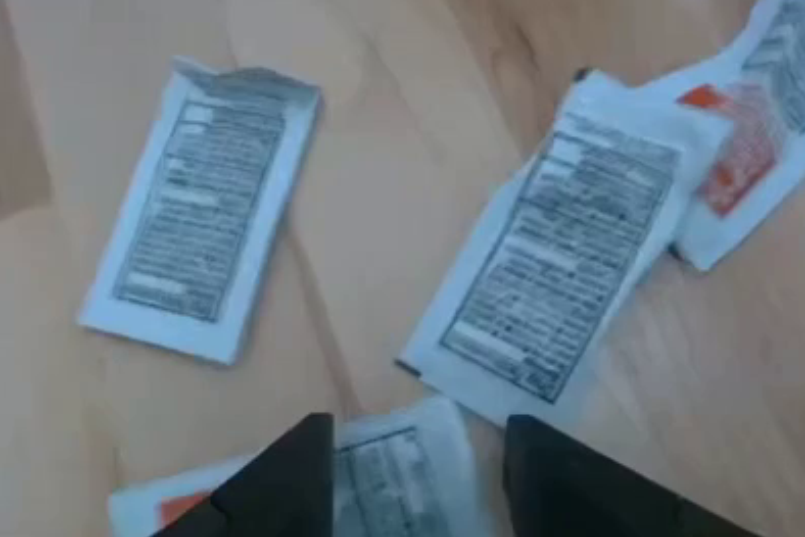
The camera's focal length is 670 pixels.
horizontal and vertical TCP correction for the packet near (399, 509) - left 0.004 m; down 0.011 m
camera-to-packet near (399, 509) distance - 0.110 m
